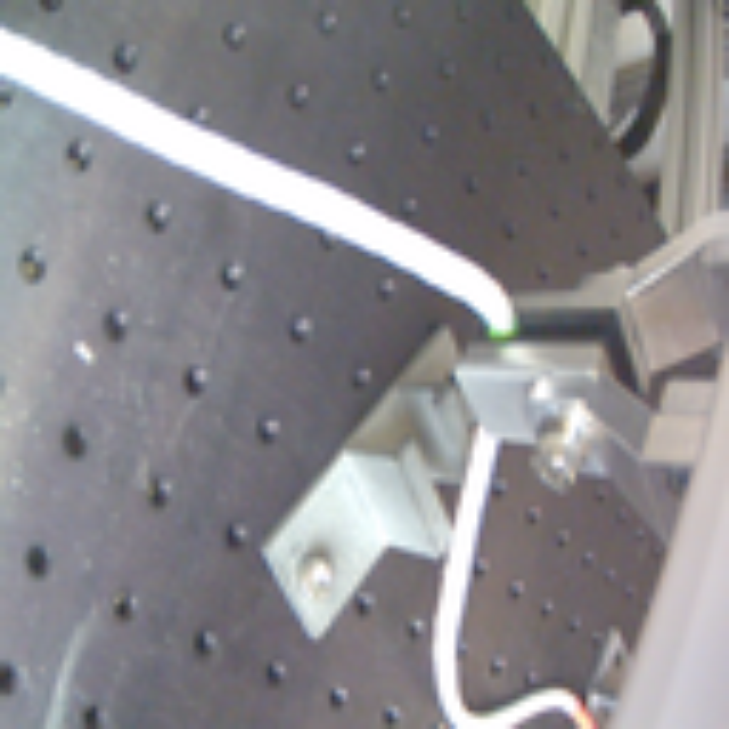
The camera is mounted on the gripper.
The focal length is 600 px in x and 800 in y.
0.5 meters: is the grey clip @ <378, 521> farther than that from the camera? no
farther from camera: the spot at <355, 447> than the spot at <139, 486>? yes
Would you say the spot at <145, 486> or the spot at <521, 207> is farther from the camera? the spot at <521, 207>
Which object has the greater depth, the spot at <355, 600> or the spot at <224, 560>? the spot at <355, 600>
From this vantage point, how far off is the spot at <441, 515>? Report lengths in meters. roughly 0.174 meters
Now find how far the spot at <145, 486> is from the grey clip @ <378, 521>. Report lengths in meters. roughly 0.075 meters
